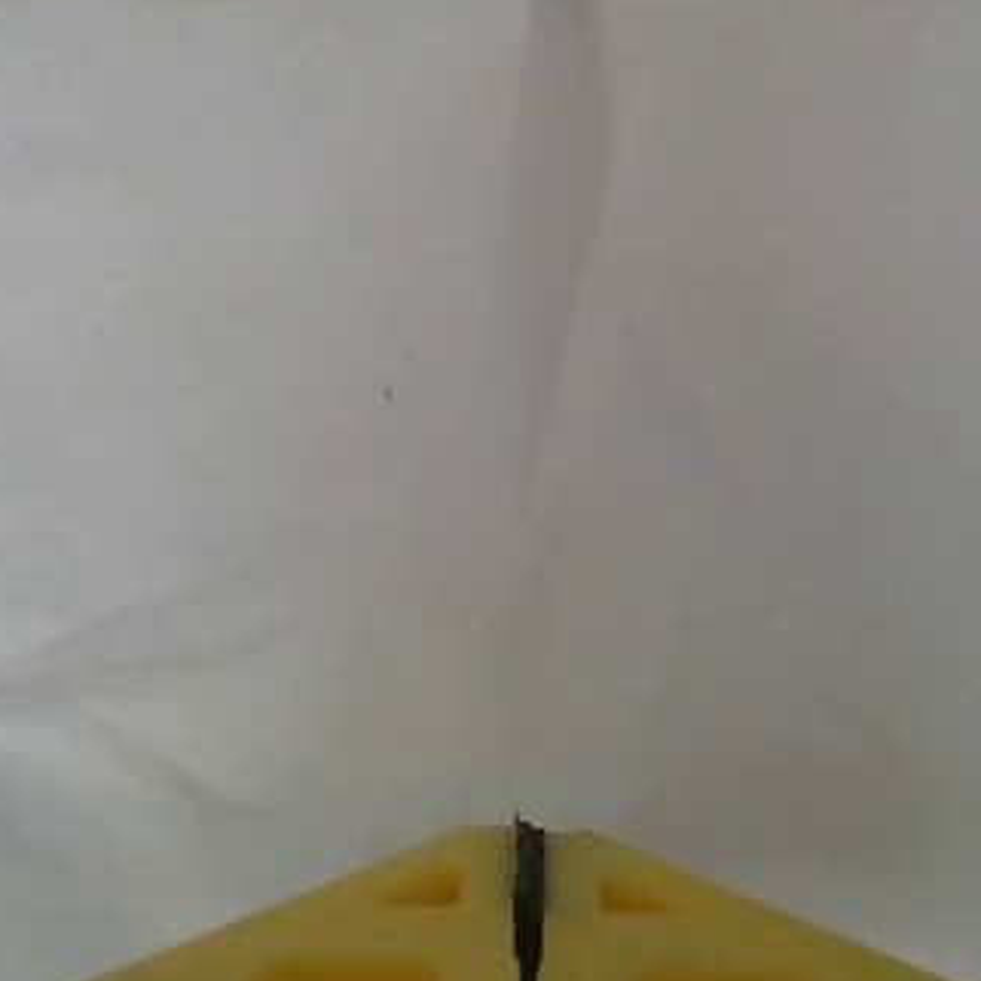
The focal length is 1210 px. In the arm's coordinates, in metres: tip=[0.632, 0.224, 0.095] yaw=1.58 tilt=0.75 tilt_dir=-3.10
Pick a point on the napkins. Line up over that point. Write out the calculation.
Napkins: at (154, 340)
Where the gripper would land: (538, 871)
Offset right in the image ≈ -0.043 m
Offset up in the image ≈ 0.056 m
Image right, in the arm's axes = (cos(yaw), sin(yaw)) = (cos(1.58), sin(1.58)) = (-0.009, 1.000)
Image up, in the arm's axes = (-sin(yaw), cos(yaw)) = (-1.000, -0.009)
Move = offset right × image right + offset up × image up = -0.043 × (-0.009, 1.000) + 0.056 × (-1.000, -0.009) = (-0.056, -0.044) m
New position = tip + move = (0.632, 0.224) + (-0.056, -0.044) = (0.576, 0.180) m
Distance to move = √((-0.056)² + (-0.044)²) = 0.071 m
Lined up to begin with (within 0.02 m)? 0.071 ≥ 0.02, so no
